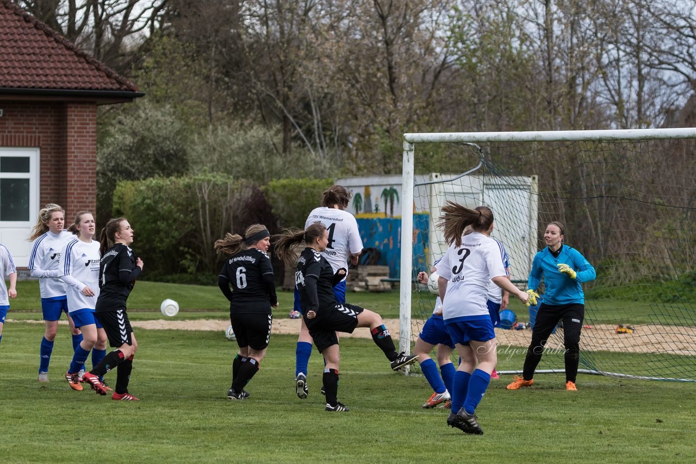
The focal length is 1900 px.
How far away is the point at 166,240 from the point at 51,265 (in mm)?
36577

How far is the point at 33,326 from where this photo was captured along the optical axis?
102ft

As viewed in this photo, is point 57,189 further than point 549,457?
Yes

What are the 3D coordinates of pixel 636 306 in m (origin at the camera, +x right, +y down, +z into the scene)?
(4.67, 1.20, 30.80)

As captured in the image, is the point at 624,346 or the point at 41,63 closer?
the point at 624,346

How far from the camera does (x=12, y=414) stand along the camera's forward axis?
14.9 metres

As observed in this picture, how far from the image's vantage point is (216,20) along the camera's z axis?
7800 centimetres

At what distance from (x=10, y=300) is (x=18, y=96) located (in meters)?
6.11

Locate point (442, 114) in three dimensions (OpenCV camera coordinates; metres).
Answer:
(3.54, -4.39, 70.81)

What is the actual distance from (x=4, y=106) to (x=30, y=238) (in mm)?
24171

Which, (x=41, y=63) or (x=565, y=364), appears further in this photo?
(x=41, y=63)

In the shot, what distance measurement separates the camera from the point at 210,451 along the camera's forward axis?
12289 mm

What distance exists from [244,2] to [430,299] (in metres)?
43.5

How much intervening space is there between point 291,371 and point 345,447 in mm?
9250

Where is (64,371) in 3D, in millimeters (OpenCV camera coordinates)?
(-3141, 1548, 21094)

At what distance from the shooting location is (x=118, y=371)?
54.5ft

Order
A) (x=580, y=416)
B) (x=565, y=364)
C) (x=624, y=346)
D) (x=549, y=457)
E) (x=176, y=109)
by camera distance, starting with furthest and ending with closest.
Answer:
(x=176, y=109)
(x=624, y=346)
(x=565, y=364)
(x=580, y=416)
(x=549, y=457)

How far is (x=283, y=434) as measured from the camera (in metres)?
13.6

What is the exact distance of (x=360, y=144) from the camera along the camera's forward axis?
206 feet

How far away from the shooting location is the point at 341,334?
32031 millimetres

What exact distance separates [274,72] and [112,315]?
63.8 meters

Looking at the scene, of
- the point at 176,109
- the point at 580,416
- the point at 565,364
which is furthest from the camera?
the point at 176,109

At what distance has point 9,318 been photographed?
33562mm
